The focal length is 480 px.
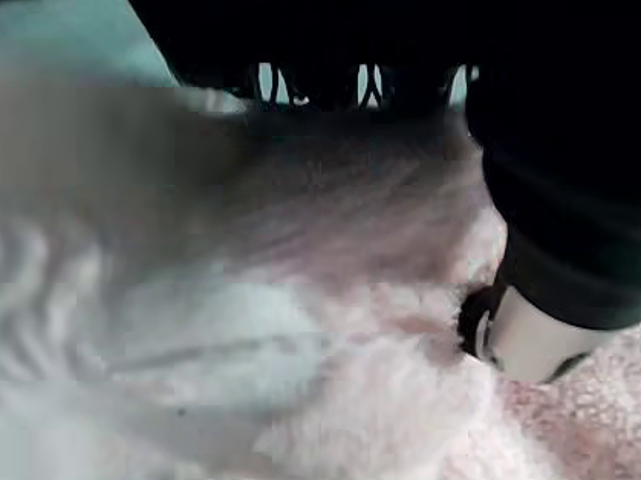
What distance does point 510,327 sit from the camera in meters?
0.083

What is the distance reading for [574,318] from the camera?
2.96 inches

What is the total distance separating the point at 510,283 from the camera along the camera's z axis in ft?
0.260

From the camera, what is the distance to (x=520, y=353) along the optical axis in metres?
0.084

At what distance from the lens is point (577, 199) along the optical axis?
63 millimetres

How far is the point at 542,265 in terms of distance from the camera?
7.4 cm

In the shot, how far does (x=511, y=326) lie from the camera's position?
82 millimetres

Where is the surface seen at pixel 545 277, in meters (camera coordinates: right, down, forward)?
(0.037, 0.006, 0.075)

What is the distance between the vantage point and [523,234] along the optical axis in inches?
2.93

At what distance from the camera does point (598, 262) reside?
2.63 inches
